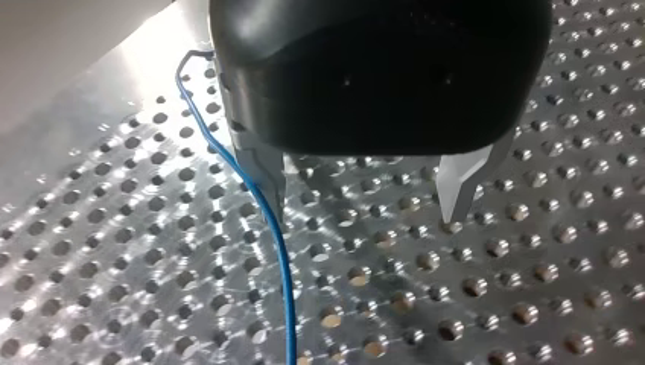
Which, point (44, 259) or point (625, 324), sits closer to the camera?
point (625, 324)

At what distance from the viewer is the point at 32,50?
29.8cm

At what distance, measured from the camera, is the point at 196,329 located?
0.18 metres

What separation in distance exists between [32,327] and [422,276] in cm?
16.0

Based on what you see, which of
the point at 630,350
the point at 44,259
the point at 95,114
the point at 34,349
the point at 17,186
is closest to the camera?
the point at 630,350

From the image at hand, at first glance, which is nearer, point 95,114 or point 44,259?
point 44,259

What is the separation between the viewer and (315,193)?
21.3 centimetres

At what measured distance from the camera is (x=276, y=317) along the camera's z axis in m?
0.18

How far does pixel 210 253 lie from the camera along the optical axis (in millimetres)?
201

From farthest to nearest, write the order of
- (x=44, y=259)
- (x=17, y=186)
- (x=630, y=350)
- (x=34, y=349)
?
(x=17, y=186) > (x=44, y=259) > (x=34, y=349) > (x=630, y=350)

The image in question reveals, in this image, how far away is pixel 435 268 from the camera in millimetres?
187

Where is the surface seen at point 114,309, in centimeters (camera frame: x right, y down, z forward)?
(-8.8, 4.6, 19.1)

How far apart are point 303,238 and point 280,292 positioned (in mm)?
26

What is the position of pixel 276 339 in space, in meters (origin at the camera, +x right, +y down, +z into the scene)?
(-0.020, 0.055, 0.178)

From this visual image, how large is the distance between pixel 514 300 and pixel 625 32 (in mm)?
174

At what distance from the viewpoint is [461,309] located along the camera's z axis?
177mm

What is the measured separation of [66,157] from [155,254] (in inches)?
3.33

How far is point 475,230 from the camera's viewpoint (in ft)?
0.64

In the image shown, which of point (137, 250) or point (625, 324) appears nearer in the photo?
point (625, 324)

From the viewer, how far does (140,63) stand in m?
0.28

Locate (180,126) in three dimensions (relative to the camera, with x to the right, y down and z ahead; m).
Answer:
(-0.078, -0.037, 0.245)

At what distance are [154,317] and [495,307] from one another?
13.4 cm

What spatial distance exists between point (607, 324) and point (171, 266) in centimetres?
17.3
